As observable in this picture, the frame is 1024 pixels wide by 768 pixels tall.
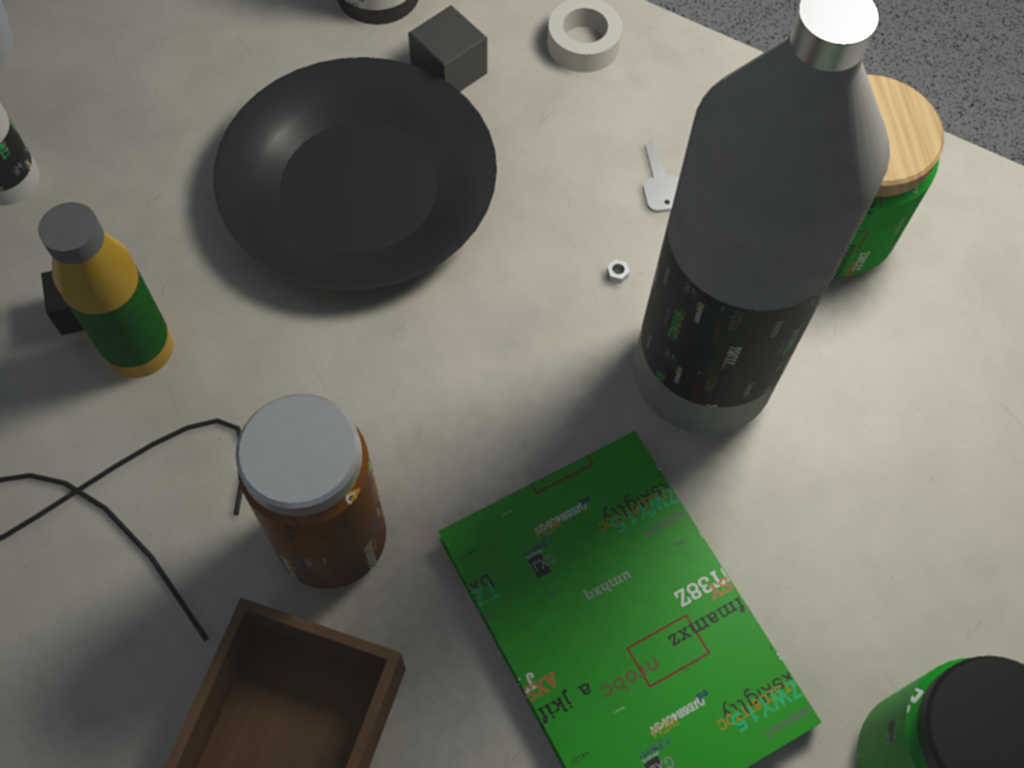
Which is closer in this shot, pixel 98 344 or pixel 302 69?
pixel 98 344

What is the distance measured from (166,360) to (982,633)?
0.508 metres

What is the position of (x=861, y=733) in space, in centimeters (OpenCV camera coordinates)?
(18.7, 18.7, 62.7)

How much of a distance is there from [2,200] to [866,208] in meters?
0.552

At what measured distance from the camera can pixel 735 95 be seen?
49.7cm

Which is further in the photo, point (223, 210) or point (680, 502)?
point (223, 210)

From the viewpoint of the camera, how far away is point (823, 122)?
0.475m

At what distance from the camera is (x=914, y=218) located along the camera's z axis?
0.782 meters

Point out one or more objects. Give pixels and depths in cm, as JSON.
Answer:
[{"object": "jar", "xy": [312, 489], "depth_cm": 54.7}]

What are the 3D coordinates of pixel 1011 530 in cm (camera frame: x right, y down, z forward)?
(29.4, 8.6, 68.9)

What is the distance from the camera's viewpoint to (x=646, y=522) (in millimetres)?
671

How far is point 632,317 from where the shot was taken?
746mm

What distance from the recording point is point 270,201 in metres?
0.770

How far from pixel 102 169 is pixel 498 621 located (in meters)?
0.409

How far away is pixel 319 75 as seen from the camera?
79.8 centimetres

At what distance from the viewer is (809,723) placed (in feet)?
2.048

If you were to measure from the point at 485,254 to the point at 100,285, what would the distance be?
0.246m

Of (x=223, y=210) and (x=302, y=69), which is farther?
(x=302, y=69)
